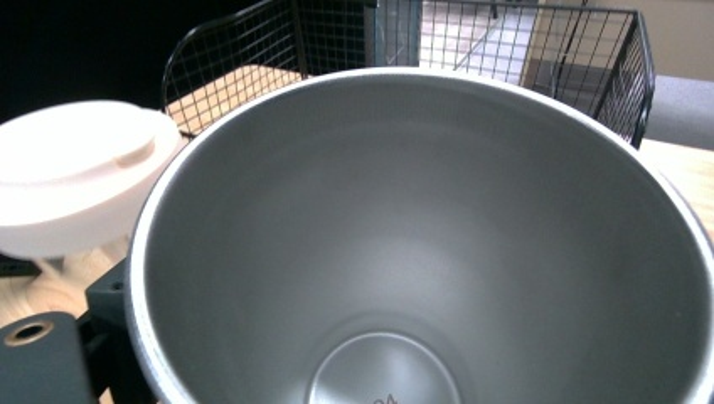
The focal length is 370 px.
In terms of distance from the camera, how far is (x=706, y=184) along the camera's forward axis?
365 mm

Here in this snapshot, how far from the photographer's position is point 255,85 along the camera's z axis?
625 millimetres

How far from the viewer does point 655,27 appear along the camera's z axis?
1272 mm

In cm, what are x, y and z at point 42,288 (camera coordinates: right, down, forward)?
(-27.3, 7.6, 31.6)

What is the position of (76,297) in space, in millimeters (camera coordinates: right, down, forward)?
(-236, 81, 306)

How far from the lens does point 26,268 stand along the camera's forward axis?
12.25 inches

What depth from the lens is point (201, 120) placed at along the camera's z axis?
53.2 cm

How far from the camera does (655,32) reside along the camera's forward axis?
128.0 cm

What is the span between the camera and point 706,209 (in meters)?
0.34

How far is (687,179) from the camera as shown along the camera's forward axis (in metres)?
0.37
